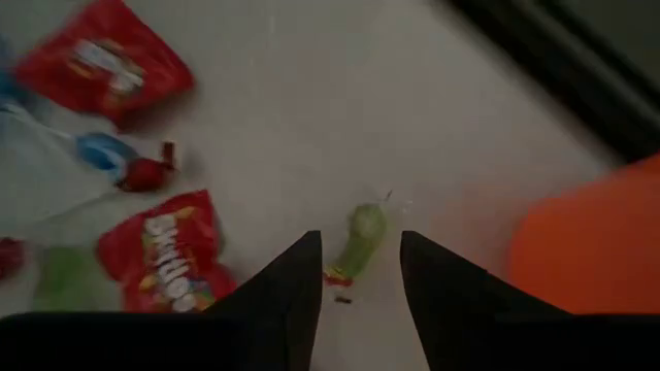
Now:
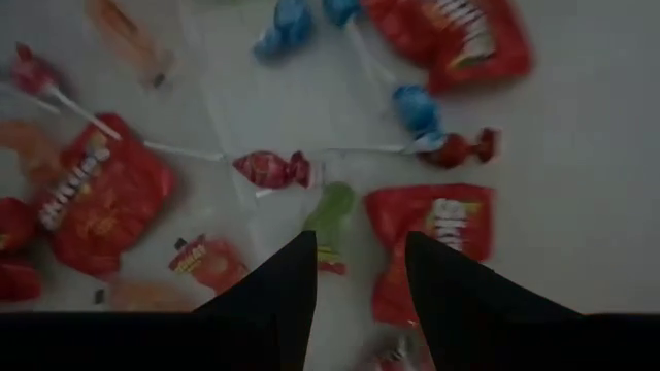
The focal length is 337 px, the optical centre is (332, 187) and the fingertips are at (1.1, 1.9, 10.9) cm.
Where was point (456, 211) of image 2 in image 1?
[167, 223]
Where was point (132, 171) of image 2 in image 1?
out of view
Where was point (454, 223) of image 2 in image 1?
[168, 234]
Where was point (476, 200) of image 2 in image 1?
[188, 205]
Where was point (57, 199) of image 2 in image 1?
out of view
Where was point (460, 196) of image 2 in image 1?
[173, 208]
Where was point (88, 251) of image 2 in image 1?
out of view
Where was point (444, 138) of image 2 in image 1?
[125, 166]
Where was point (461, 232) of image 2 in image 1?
[177, 239]
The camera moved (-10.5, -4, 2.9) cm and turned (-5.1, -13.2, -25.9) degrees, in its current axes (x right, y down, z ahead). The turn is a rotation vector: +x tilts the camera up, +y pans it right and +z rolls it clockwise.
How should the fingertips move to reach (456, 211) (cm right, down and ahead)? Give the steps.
Same point in image 1: (167, 223)
Lens distortion: small
Corrected for the turn = (167, 223) rotated by (5.1, 13.2, 25.9) degrees = (259, 139)
Parallax in x = 259 - 456 = -197 px
Pixels from centre = 259 - 332 = -73 px
Depth = (focal length * move right - pixels from centre * move ahead) / parallax = (337 * (-10.5) - (-73) * 2.9) / (-197) = (-3538.5 - (-211.7)) / (-197) = -3326.8 / (-197) = 16.9 cm
Right of the camera = (x - centre x) * depth / focal length = (456 - 332) * 16.9 / 337 = 6.2 cm
Down from the camera = (y - centre y) * depth / focal length = (211 - 187) * 16.9 / 337 = 1.2 cm
Offset = (right, down, depth) - fingertips = (6.2, 1.2, 16.9) - (1.1, 1.9, 10.9) = (5.1, -0.7, 6.0) cm
Between the fingers? no
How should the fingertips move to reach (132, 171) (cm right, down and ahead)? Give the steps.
Same point in image 1: out of view, so can't triangulate
Estimated depth: about 18.3 cm
Right of the camera: about -11.0 cm
Down from the camera: about -0.8 cm
Offset = (right, down, depth) - fingertips = (-11.0, -0.8, 18.3) - (1.1, 1.9, 10.9) = (-12.1, -2.7, 7.4) cm
Between the fingers? no
